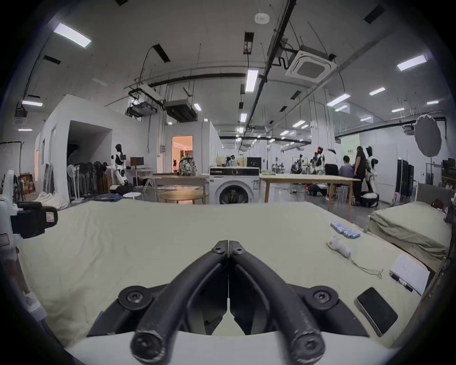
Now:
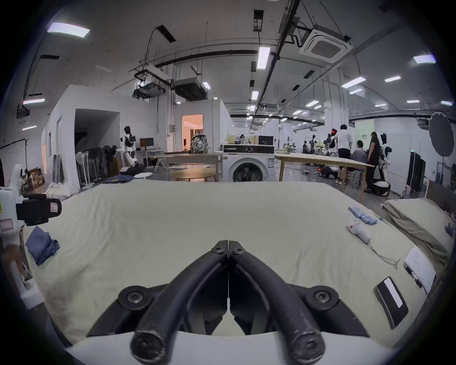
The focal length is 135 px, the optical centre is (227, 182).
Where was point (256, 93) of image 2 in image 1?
[245, 115]
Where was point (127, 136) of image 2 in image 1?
[118, 154]
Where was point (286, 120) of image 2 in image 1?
[274, 140]
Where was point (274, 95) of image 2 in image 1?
[262, 116]
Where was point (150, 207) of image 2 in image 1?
[137, 227]
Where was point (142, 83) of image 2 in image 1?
[135, 101]
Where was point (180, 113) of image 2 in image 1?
[171, 133]
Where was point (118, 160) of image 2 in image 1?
[108, 177]
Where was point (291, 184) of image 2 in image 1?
[277, 203]
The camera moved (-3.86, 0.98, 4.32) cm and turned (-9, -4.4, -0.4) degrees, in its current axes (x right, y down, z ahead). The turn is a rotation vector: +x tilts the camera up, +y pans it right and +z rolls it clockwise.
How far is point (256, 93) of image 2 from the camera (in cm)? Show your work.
Match in image 1: (245, 115)
Lens distortion: too large to triangulate
Depth by eye ≈ 579.3 cm
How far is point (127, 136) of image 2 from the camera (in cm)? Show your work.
Match in image 1: (118, 154)
Lens distortion: too large to triangulate
Depth by eye ≈ 302.8 cm
